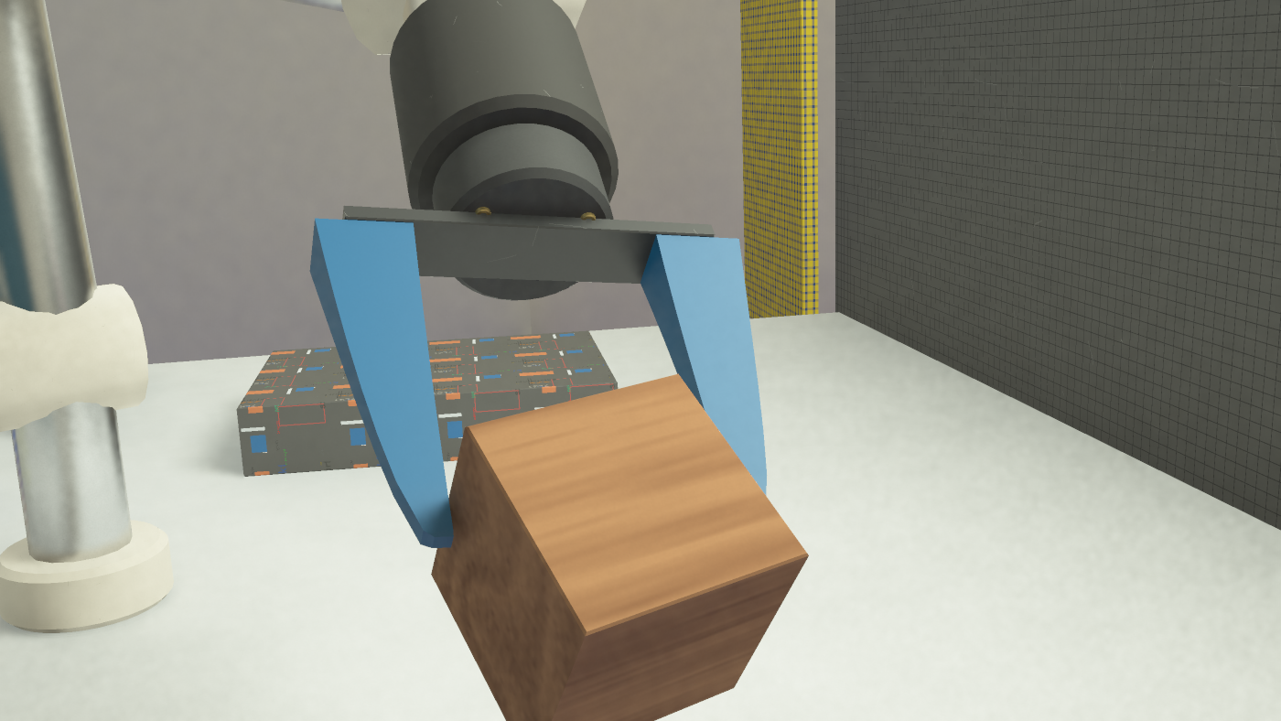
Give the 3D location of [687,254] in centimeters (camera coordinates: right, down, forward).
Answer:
(1.5, -3.4, 41.1)

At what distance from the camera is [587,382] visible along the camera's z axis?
39.39 inches

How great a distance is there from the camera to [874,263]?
140.9 cm

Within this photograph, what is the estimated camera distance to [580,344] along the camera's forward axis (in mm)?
1141

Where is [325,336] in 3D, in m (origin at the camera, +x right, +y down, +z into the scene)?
(-1.270, -0.098, 5.161)

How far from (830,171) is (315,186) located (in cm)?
202.6

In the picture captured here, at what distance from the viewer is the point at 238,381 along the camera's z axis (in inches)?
50.63

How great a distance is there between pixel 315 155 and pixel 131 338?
14.744 ft

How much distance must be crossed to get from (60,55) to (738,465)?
459.4 cm

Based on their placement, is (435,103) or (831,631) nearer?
(435,103)

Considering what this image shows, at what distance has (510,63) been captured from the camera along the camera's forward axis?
0.416 meters

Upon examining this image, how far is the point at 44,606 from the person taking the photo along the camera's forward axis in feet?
2.293

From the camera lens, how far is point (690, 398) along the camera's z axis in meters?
0.334

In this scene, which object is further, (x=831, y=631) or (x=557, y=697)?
(x=831, y=631)

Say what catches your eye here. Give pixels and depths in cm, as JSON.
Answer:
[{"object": "cube", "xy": [611, 556], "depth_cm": 29.1}]

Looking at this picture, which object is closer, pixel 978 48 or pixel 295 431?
pixel 295 431

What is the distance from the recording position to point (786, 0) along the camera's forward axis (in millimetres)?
2406

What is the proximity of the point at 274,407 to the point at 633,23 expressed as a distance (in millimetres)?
4293
